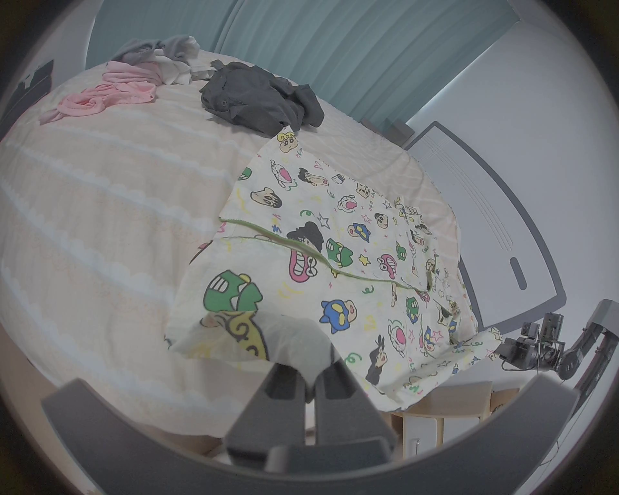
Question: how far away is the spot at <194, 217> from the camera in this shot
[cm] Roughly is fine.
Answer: 15 cm.

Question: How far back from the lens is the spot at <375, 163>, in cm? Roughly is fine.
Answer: 58 cm.

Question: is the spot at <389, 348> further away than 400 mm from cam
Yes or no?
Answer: No.

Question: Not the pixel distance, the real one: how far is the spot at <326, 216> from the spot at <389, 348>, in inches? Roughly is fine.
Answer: 8 in.

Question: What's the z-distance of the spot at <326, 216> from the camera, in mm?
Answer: 257 mm.

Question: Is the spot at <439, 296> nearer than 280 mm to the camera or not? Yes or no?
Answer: No.

